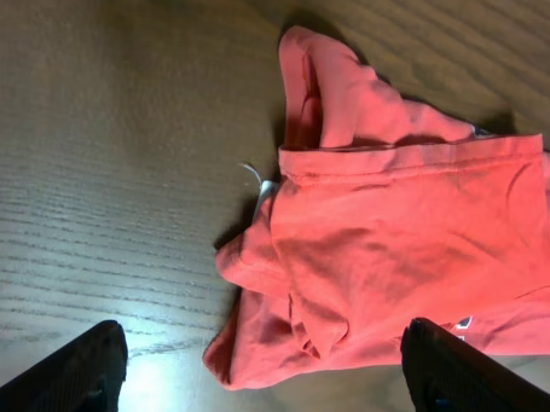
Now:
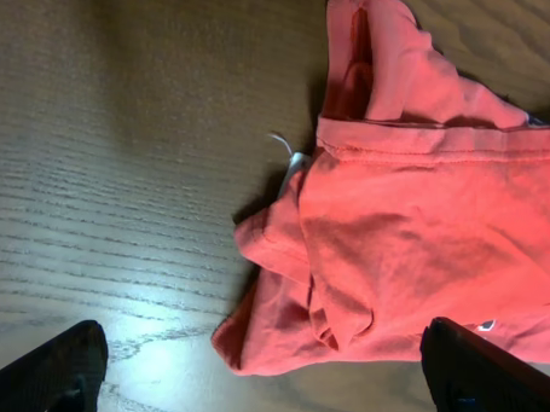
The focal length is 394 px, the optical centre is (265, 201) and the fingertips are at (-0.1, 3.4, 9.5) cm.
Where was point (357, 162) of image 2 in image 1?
[317, 186]
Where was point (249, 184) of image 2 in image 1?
[229, 206]
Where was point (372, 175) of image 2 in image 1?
[333, 196]
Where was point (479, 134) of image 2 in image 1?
[427, 150]
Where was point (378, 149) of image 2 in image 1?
[335, 172]
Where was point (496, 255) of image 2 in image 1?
[459, 257]
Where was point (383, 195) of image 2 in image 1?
[346, 212]
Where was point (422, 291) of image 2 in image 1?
[392, 297]
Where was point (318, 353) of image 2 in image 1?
[303, 363]
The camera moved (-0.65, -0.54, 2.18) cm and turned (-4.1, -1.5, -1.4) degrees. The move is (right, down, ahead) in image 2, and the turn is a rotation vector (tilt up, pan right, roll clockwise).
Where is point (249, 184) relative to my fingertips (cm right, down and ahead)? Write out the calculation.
Same point in image 1: (229, 206)
Lens distortion: small
With the camera's turn undone = (229, 206) rotated by (4.1, 1.5, 1.4) degrees = (240, 177)
Shift in x = 240 - 249 = -9 px, too small to triangulate
Depth by eye ≈ 21.0 cm
Right of the camera = (x - centre x) · depth / focal length = (249 - 265) · 21.0 / 394 = -0.9 cm
Down from the camera = (y - centre y) · depth / focal length = (184 - 201) · 21.0 / 394 = -0.9 cm
From the fingertips = (right, down, depth) - fingertips = (-0.9, -0.9, 21.0) - (-0.1, 3.4, 9.5) = (-0.8, -4.3, 11.5) cm
Would the fingertips close on that exact spot? no
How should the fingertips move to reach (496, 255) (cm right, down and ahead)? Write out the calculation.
Same point in image 1: (459, 257)
Lens distortion: small
With the camera's turn undone = (459, 257) rotated by (4.1, 1.5, 1.4) degrees = (469, 234)
Shift in x = 469 - 496 = -27 px
Pixels from centre = 469 - 265 = 204 px
Depth = (focal length · move right - pixels from centre · move ahead) / shift = (394 · (-0.65) - 204 · 2.18) / (-27) = (-256.1 - 444.72) / (-27) = -700.82 / (-27) = 26.0 cm
Right of the camera ≈ 15.4 cm
Down from the camera ≈ 3.6 cm
From the fingertips = (right, down, depth) - fingertips = (15.4, 3.6, 26.0) - (-0.1, 3.4, 9.5) = (15.5, 0.2, 16.5) cm
Would the fingertips close on that exact spot? no
